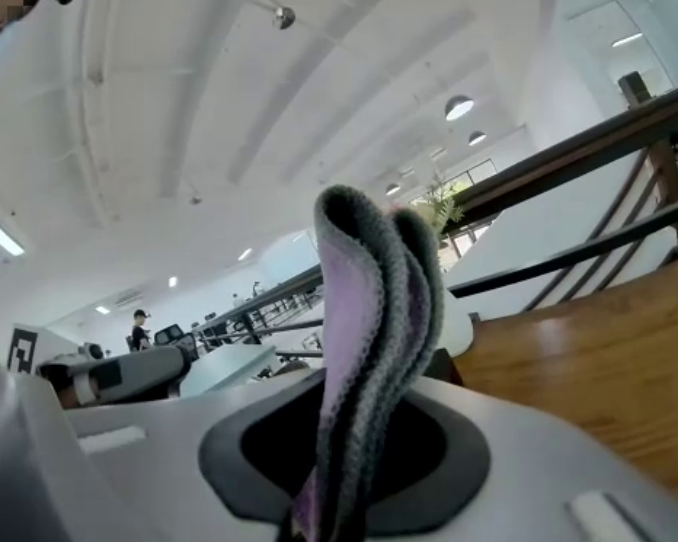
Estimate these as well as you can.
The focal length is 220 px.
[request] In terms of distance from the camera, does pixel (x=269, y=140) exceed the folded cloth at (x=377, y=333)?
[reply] Yes
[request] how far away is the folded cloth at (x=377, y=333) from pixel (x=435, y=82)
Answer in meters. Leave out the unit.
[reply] 5.834
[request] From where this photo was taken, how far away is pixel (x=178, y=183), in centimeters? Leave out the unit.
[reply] 382.4
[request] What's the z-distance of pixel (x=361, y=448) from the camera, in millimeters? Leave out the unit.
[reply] 71
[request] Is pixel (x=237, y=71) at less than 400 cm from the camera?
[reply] Yes
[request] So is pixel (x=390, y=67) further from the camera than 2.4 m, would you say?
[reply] Yes
